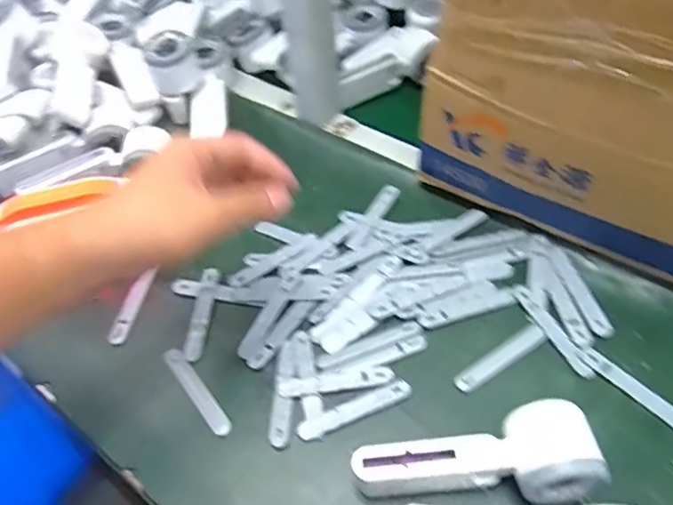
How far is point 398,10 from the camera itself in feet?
2.525

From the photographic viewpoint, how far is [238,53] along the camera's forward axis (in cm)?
75.3

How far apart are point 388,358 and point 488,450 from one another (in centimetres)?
11.7

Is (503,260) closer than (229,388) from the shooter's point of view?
No

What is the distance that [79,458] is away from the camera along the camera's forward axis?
0.508 meters

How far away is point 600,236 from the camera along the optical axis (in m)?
0.503

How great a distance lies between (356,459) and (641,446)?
22.1 centimetres

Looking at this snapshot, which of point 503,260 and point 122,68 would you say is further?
point 122,68

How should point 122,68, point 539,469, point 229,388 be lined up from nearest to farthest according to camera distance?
1. point 539,469
2. point 229,388
3. point 122,68

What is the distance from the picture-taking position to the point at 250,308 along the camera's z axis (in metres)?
0.524

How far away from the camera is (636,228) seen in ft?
1.533

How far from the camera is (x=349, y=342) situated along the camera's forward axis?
496mm

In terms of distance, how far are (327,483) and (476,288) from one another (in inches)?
8.57

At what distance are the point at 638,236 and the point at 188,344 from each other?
1.301 ft

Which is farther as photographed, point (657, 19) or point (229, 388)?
point (229, 388)

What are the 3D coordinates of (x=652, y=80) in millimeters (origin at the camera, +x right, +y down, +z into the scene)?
(203, -110, 364)

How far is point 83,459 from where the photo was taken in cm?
51.1

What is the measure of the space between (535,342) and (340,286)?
0.178 meters

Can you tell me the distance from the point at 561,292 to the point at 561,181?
0.103 m

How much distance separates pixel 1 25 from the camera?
0.678 metres

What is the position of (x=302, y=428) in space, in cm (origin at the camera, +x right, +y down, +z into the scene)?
(-2.7, 14.0, 45.2)

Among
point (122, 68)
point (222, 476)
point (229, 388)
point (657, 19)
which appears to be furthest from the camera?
point (122, 68)

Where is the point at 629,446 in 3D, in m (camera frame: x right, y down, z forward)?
(0.224, 0.148, 0.434)
